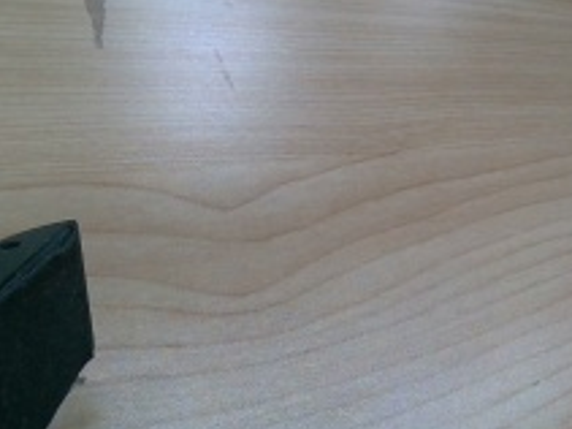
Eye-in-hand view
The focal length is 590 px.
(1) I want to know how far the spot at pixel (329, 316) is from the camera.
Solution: Approx. 13.2cm.
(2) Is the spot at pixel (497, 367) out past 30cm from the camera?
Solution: No.
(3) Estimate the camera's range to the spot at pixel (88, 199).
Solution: Approx. 13.8cm.
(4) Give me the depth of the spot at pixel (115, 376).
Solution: Approx. 11.2cm.
